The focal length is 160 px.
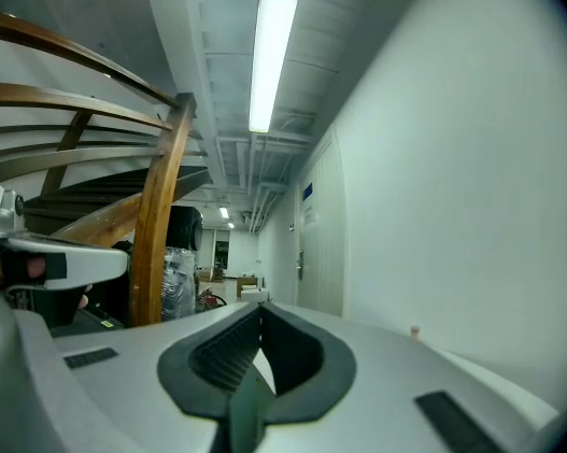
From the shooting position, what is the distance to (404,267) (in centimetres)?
56.6

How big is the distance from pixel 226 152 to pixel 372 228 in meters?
1.955

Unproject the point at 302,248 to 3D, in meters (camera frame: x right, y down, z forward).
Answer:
(0.193, 0.212, 1.605)

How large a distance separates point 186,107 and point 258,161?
1184 mm

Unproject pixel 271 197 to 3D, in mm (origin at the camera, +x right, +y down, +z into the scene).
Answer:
(-199, -501, 2764)

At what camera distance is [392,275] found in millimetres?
616

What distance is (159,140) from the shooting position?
776mm

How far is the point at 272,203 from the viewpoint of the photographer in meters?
2.953

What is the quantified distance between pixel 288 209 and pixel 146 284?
69.44 inches

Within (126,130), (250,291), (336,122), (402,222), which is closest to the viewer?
(402,222)

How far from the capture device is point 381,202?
703 millimetres

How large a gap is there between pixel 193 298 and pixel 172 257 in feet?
1.532

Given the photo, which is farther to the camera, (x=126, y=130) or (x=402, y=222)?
(x=126, y=130)

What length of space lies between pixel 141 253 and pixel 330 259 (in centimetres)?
116.6

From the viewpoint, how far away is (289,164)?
214.0cm

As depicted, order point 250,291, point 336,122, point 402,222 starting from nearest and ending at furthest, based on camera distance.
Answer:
point 402,222 → point 336,122 → point 250,291

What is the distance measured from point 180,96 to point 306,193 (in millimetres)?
1378

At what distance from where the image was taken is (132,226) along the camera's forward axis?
0.665 meters

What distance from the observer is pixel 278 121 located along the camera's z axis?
147.4 centimetres

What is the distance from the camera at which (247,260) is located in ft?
12.004

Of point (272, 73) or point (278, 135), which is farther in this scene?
point (278, 135)

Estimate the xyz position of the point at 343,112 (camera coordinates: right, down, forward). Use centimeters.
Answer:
(42.7, -76.8, 95.4)

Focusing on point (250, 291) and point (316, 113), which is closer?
point (316, 113)
